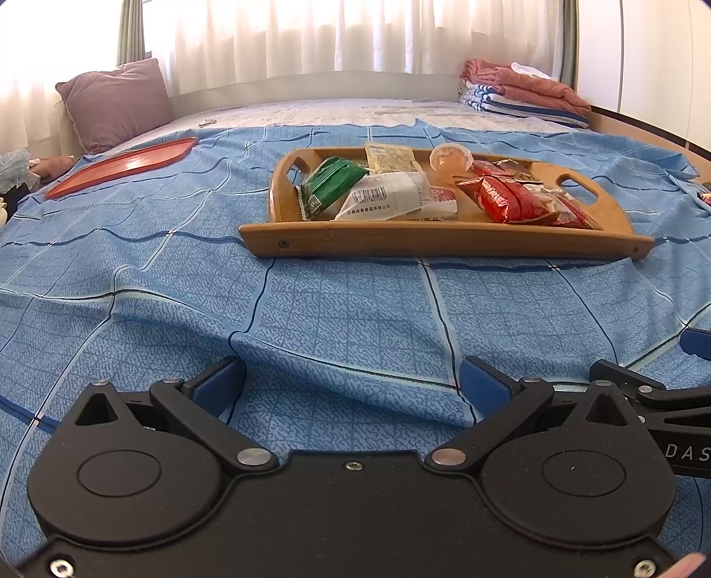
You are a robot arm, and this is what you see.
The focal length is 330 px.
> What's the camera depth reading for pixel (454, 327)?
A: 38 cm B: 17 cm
B
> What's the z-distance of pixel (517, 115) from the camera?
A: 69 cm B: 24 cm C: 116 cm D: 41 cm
C
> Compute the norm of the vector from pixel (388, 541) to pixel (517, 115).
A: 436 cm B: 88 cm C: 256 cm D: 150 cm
D
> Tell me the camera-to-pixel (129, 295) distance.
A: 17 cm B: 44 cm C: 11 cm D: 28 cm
A
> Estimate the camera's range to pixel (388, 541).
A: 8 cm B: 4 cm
B
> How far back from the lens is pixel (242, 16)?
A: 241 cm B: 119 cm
B
